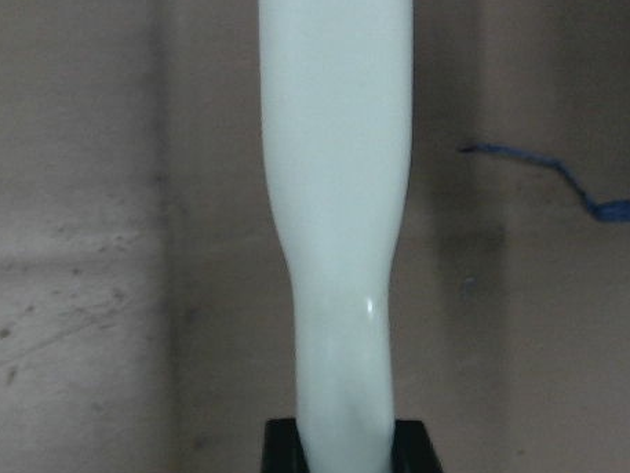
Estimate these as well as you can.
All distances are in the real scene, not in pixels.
measured distance point 235,282 to point 53,350: 0.089 m.
deeper of point 476,324 and point 371,342: Point 476,324.
depth at point 88,295: 0.291 m.
point 53,350 z distance from camera: 0.292 m.
point-to-point distance point 476,324–point 150,62: 0.190 m.
3D distance between point 88,295 and point 371,342: 0.182 m.
